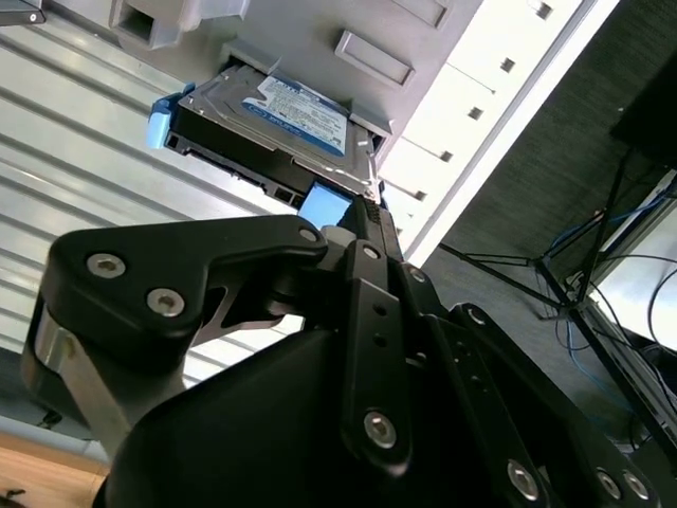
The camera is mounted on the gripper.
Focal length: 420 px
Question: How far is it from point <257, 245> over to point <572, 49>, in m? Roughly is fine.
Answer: 0.31 metres

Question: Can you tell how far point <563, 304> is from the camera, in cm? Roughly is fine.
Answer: 102 centimetres

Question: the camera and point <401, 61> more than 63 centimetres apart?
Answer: nope

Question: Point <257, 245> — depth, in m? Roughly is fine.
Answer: 0.10 metres

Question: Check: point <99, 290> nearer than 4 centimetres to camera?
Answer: nope

